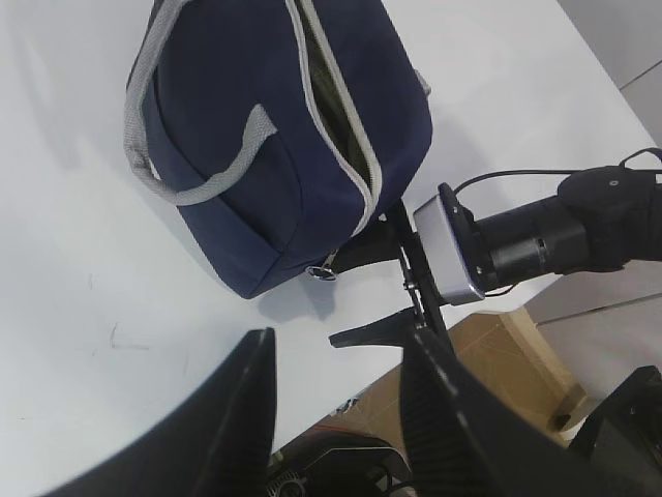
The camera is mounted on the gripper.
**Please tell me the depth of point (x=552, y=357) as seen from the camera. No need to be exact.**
1525 millimeters.

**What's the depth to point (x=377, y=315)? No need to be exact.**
516 millimeters.

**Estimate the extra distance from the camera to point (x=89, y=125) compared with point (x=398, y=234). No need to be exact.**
102 millimeters.

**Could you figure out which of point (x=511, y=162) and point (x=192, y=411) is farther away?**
Point (x=511, y=162).

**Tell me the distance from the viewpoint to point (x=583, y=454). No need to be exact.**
576 millimeters.

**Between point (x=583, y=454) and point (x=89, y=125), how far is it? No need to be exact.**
622 millimeters.

